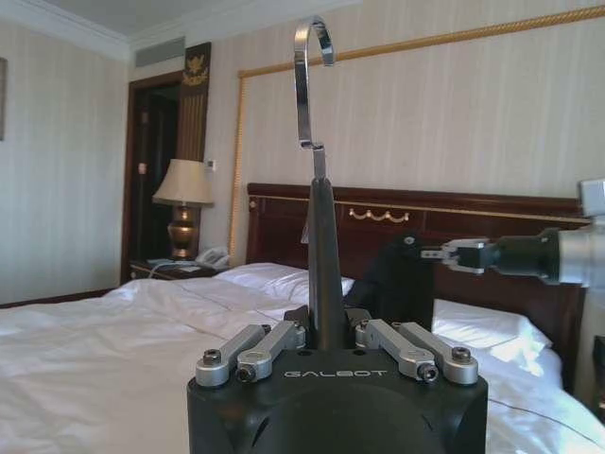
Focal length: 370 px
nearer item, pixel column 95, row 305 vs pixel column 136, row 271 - Pixel column 95, row 305.
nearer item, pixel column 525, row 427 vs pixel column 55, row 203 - Pixel column 525, row 427.
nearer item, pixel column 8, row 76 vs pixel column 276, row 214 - Pixel column 276, row 214.
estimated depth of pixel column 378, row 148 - 2.11 m.
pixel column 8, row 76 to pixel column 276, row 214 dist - 2.41 m.
